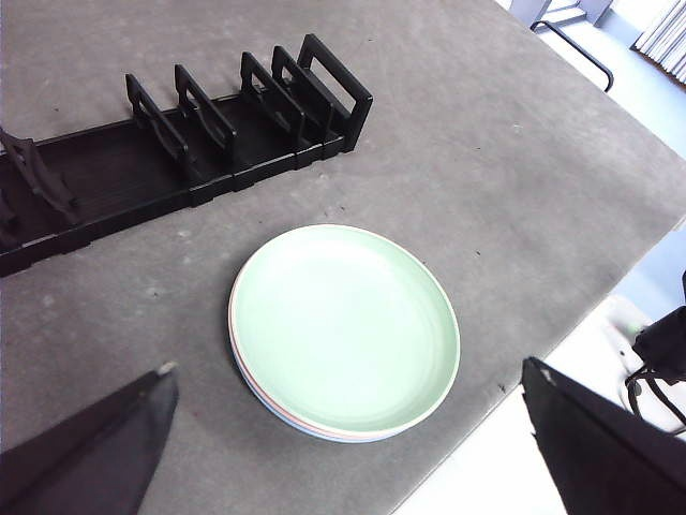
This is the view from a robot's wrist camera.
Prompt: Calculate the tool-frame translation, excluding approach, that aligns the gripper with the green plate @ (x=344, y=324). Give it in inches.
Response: Left: 0.3 inches, then down: 5.7 inches

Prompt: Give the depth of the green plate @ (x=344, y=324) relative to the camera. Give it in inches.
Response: 17.7 inches

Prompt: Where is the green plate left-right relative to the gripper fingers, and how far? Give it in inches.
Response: Left: 0.3 inches

